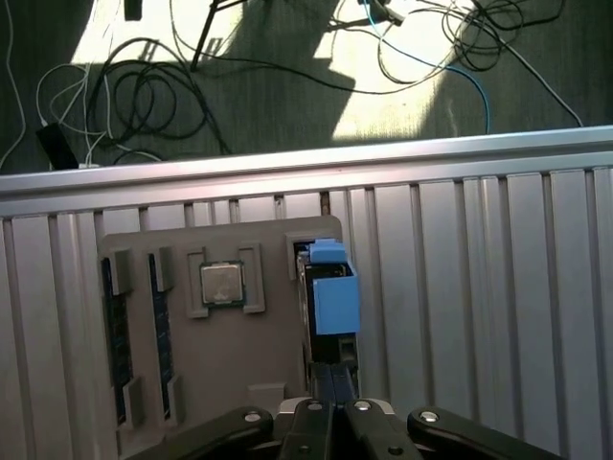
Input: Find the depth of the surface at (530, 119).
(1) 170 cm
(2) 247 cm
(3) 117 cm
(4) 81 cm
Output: (3) 117 cm
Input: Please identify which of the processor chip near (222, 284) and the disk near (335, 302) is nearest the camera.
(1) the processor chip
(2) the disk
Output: (2) the disk
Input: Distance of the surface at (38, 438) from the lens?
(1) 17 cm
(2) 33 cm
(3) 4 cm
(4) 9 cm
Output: (2) 33 cm
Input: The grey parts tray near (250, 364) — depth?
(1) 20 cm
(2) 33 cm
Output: (2) 33 cm
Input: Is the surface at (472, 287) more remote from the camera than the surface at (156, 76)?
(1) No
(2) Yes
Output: (1) No
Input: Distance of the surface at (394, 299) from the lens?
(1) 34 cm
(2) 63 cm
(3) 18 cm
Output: (1) 34 cm
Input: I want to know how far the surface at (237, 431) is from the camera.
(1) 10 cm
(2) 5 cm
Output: (1) 10 cm
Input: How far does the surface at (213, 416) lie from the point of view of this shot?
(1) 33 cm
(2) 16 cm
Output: (1) 33 cm
